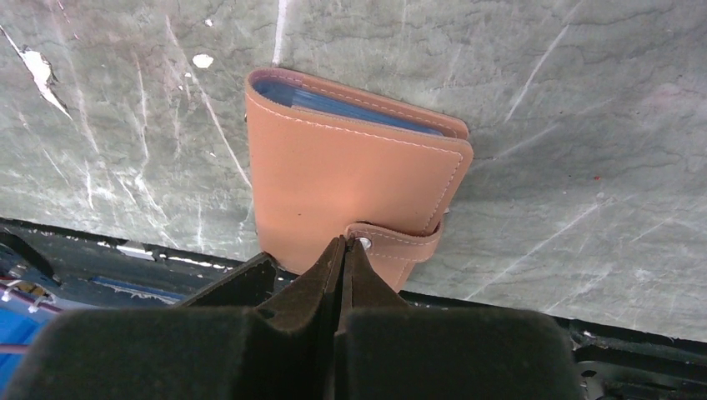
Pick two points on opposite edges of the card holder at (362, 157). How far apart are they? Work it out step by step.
True size ≈ 7.6 cm
Edges: (250, 158), (443, 215)
Size in pixels = √((443 − 250)² + (215 − 158)²) = 201 px
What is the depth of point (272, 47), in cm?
11.7
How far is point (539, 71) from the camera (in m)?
0.103
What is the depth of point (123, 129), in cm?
16.4
